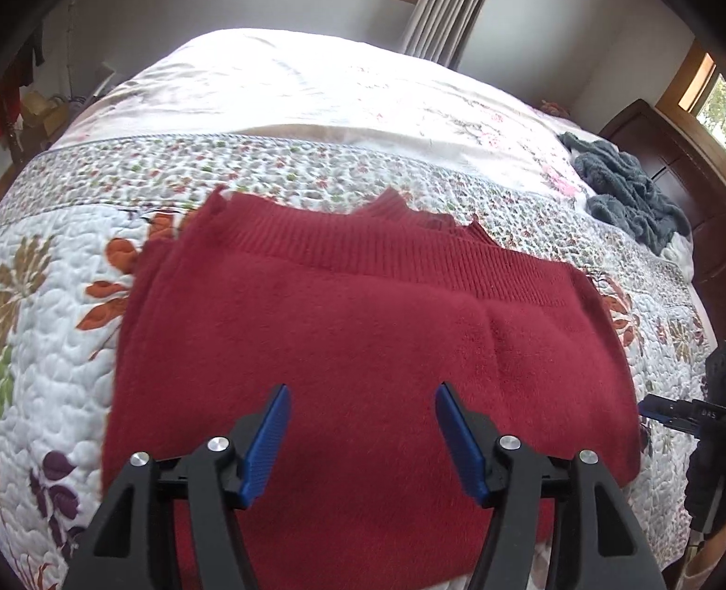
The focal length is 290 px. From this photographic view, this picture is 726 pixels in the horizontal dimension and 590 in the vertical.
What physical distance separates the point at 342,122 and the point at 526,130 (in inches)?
25.11

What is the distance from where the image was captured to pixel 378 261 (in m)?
0.237

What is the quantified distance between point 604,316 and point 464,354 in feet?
0.786

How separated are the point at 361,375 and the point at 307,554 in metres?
0.113

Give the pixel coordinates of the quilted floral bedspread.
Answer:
(49,321)

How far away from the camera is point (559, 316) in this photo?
0.267 metres

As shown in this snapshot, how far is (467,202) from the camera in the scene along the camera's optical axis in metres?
0.356

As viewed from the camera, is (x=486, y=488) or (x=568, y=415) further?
(x=568, y=415)

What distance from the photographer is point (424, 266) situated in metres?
0.250

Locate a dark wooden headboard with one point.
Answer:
(682,171)

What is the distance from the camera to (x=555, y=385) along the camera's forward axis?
0.198 metres

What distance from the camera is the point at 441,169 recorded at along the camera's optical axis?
0.382 m

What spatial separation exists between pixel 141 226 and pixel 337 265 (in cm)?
18.3

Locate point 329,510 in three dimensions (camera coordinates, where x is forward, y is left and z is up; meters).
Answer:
(0.123, 0.018, -0.116)

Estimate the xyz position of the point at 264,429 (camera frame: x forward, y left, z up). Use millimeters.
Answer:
(83, 32, -44)

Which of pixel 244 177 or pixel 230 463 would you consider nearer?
pixel 230 463

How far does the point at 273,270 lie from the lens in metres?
0.202

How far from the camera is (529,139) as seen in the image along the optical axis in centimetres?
62.1

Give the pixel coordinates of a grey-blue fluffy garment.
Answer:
(630, 195)

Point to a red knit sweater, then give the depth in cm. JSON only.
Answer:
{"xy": [363, 312], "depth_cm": 20.0}

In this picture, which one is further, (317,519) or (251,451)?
(317,519)
